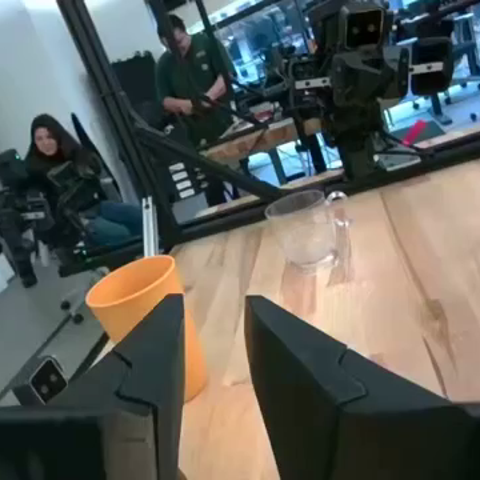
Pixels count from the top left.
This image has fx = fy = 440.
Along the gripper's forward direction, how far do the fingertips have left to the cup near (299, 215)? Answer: approximately 412 mm
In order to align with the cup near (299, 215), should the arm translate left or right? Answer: right
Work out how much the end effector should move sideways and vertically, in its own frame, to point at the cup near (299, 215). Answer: right 129 mm, down 101 mm
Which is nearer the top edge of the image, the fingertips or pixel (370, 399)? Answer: the fingertips
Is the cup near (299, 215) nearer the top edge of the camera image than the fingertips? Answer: yes
